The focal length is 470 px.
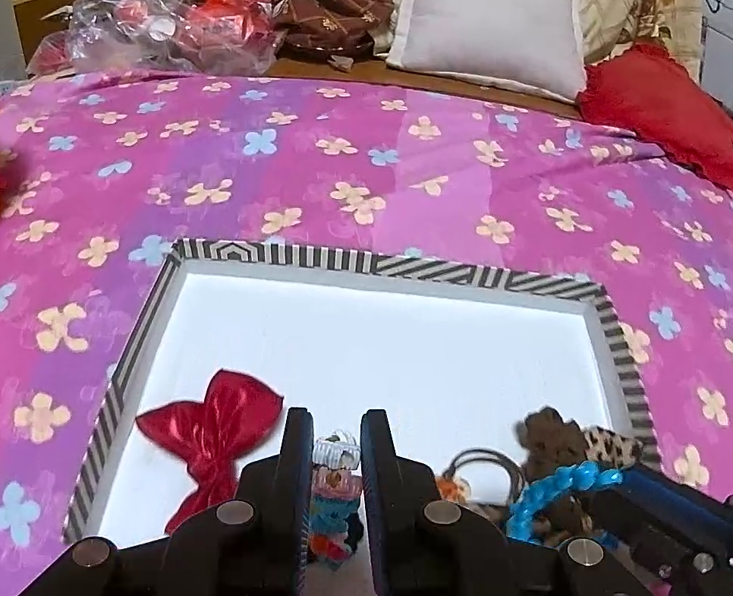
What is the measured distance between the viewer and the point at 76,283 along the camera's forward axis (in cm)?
33.2

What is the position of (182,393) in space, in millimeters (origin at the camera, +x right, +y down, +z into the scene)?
(-116, 61, 277)

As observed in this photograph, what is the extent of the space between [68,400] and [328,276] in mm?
207

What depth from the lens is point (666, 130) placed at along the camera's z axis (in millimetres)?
659

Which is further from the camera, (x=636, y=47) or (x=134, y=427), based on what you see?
(x=636, y=47)

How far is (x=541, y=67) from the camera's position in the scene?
31.15 inches

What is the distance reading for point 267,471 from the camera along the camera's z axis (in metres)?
0.093

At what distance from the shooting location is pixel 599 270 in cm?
41.1

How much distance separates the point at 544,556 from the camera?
0.226ft

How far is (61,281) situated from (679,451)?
512mm

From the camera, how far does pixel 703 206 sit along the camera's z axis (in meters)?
0.552

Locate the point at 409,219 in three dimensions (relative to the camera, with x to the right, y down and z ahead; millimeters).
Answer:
(38, -69, 412)

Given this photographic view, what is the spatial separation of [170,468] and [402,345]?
0.173 meters

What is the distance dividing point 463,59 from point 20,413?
2.853 feet

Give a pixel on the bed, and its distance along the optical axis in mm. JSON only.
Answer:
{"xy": [415, 159], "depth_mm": 500}

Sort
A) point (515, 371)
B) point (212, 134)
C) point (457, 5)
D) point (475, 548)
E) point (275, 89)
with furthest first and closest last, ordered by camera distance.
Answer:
point (457, 5)
point (275, 89)
point (212, 134)
point (515, 371)
point (475, 548)

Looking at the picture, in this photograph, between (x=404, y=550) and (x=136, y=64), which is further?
(x=136, y=64)

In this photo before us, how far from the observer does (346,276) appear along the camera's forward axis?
0.343 meters
